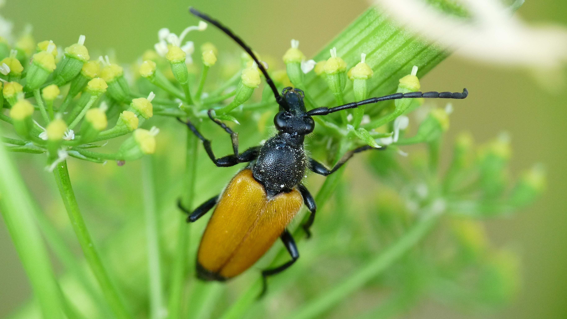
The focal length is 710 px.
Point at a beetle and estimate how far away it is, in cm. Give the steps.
Position in the image: (266, 184)
Edges: (205, 279), (321, 107)
Span in pixels = sqrt((321 - 205)**2 + (279 - 107)**2) = 207 px
Real span ~ 1.6 cm
Depth = focal length * real span / span in pixels = 710 * 1.6 / 207 = 5.5 cm
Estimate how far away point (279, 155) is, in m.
0.053
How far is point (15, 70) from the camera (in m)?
0.043
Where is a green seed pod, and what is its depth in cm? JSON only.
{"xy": [71, 63], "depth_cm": 4.4}
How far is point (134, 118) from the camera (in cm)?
4.4
